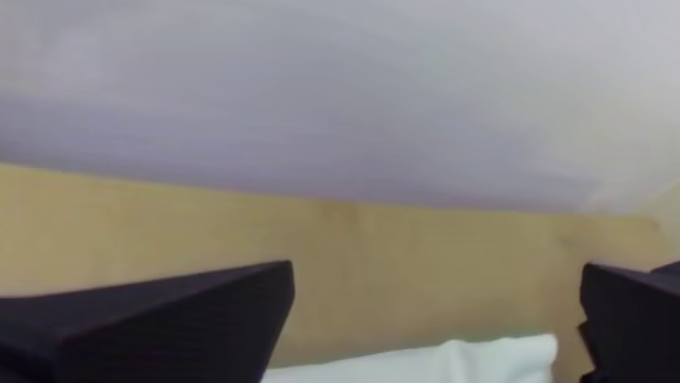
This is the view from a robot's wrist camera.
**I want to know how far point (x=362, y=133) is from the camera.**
roughly 56.9 cm

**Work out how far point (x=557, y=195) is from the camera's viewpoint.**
roughly 85.8 cm

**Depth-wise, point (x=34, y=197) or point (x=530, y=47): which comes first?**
point (x=34, y=197)

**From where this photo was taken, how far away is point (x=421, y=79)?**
roughly 49.9 cm

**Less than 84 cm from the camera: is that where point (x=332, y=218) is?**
yes

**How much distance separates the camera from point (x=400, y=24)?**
roughly 42.8 cm

